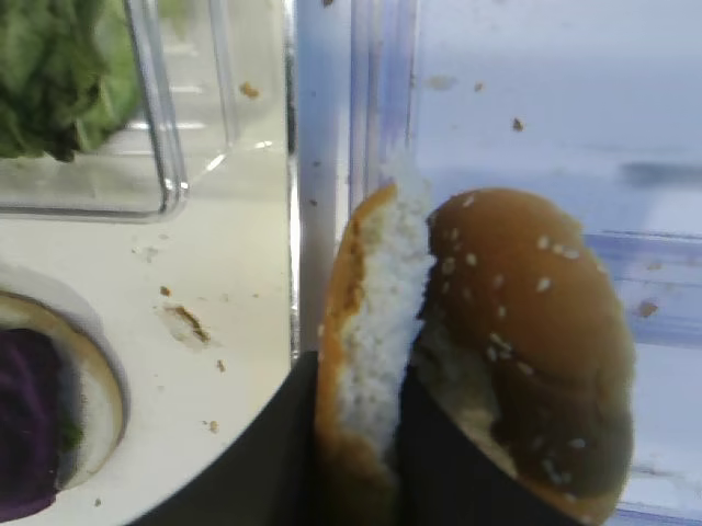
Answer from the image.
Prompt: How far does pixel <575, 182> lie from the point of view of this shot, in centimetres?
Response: 16.5

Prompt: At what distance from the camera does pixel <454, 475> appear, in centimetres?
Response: 7.2

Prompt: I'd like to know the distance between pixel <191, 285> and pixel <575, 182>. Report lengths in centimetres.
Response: 13.8

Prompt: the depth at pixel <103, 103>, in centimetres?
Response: 17.0

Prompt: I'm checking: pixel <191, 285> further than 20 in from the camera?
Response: no

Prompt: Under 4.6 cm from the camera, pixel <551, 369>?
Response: no

